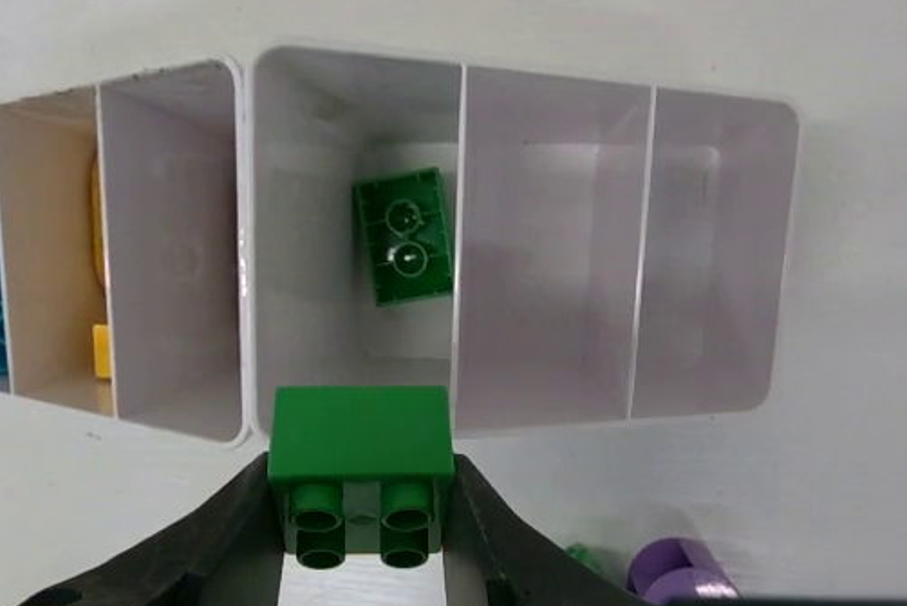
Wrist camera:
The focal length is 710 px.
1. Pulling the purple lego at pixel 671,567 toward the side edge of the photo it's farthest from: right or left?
left
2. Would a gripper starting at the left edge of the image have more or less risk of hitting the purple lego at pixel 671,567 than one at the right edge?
less
